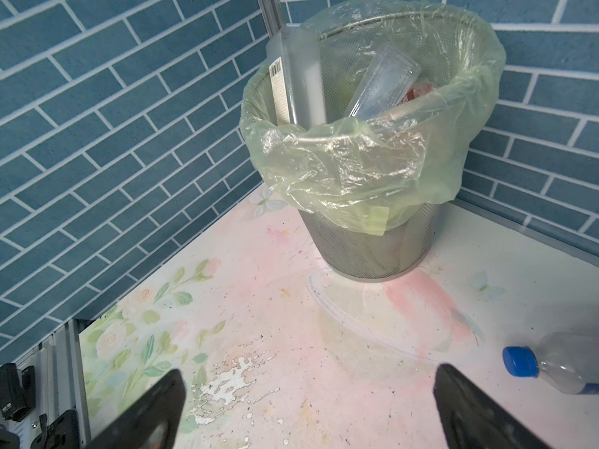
Are the fingertips left or right of the blue cap at (518, 357) from this viewpoint?
A. left
B. right
A
Which way should the gripper move sideways to get away from the frosted plastic bottle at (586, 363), left or right?
A. left
B. right
A
